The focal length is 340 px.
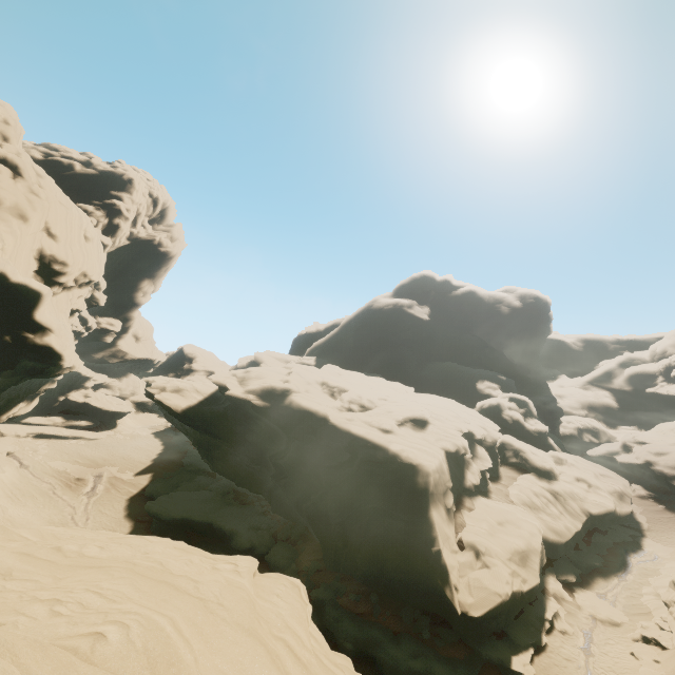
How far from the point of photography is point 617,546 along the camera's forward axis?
93.5ft

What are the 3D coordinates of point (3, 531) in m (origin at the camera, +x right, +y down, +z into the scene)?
(-8.71, 5.05, 8.80)

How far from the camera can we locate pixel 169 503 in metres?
34.0

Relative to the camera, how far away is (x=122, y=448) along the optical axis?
52.8 metres

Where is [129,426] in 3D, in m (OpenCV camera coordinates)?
(-39.06, 16.71, 63.28)

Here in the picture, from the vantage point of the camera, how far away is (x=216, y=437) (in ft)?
103

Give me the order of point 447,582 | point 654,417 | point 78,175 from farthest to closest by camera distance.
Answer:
point 654,417, point 78,175, point 447,582

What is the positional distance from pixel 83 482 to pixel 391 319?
53.1 metres

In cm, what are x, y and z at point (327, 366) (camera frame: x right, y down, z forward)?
(-132, 382, 4450)

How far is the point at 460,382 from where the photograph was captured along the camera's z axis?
184 ft

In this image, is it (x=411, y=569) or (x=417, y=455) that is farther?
(x=417, y=455)

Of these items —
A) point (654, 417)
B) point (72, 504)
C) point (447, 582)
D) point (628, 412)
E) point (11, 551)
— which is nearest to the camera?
point (11, 551)

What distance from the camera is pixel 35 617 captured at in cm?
410

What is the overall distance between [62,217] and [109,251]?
23.4 meters

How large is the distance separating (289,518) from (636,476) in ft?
147

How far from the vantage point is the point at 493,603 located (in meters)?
18.0

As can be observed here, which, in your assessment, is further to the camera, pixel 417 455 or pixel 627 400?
pixel 627 400

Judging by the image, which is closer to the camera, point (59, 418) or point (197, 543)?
point (197, 543)

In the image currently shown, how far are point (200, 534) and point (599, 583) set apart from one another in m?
33.2

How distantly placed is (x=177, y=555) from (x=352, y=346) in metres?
60.8

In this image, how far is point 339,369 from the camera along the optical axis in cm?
4378

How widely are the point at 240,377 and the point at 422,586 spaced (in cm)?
2331

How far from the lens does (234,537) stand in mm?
29406
